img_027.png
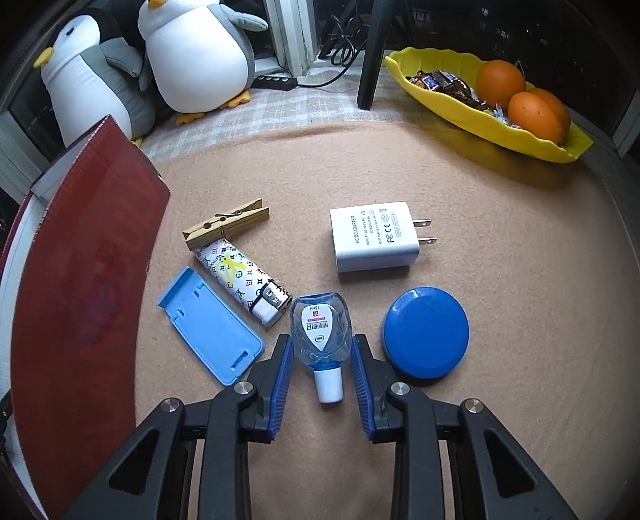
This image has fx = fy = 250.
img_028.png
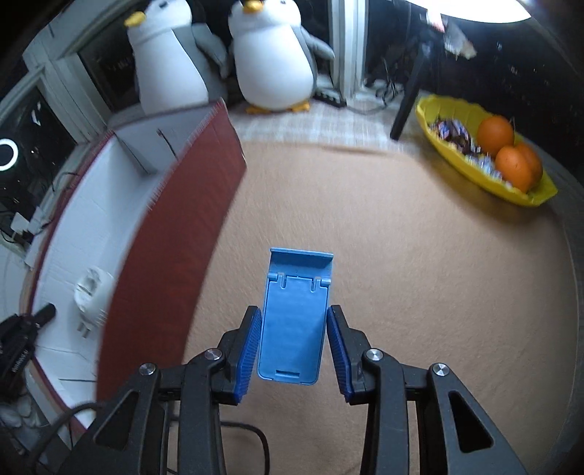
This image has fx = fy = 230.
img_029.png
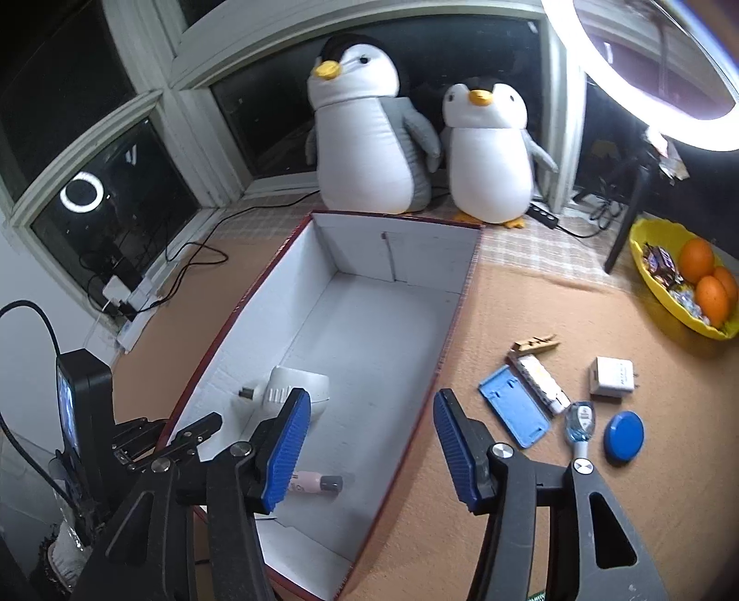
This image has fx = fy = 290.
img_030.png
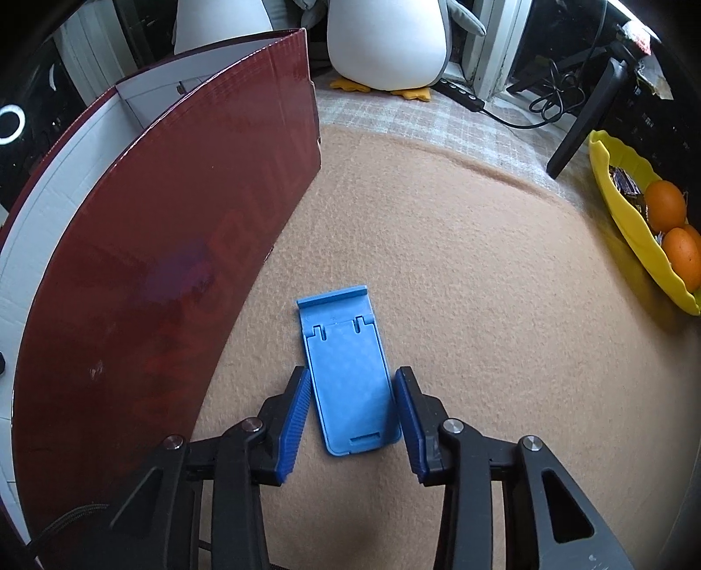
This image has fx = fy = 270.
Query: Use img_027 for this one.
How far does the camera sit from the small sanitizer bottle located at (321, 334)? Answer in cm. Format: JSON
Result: {"result_cm": 11.1}
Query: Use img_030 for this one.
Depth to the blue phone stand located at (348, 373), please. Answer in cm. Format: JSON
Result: {"result_cm": 12.4}
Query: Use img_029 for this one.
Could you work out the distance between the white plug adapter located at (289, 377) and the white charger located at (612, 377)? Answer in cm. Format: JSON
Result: {"result_cm": 31.9}
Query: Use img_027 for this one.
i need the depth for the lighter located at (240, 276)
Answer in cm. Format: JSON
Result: {"result_cm": 14.2}
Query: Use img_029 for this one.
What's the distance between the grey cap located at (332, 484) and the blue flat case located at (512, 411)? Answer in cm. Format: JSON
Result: {"result_cm": 17.6}
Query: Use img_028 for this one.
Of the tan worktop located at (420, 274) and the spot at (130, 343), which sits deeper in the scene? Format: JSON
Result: {"result": "tan worktop located at (420, 274)"}
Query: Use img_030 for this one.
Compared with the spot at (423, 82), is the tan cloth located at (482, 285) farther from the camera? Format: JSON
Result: {"result": false}
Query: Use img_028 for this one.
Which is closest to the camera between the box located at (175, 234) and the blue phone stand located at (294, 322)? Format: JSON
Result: {"result": "blue phone stand"}
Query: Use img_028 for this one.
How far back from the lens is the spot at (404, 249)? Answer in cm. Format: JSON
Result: {"result_cm": 20.6}
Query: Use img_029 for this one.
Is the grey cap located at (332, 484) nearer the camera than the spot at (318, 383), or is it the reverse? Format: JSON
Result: {"result": "grey cap located at (332, 484)"}
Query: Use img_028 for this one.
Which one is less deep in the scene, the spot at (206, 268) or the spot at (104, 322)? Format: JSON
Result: {"result": "spot at (104, 322)"}
